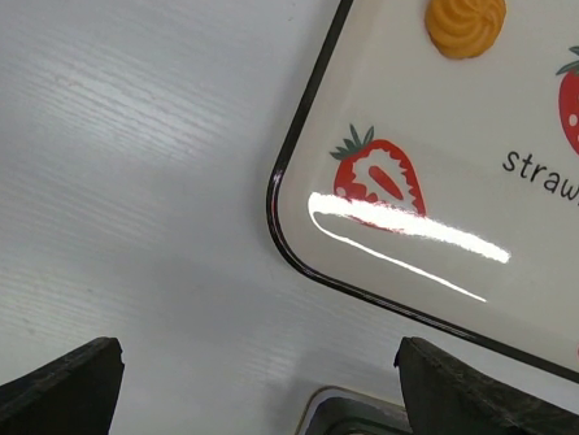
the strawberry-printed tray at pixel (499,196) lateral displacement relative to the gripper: 133mm to the right
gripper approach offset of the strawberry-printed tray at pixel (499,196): 144mm
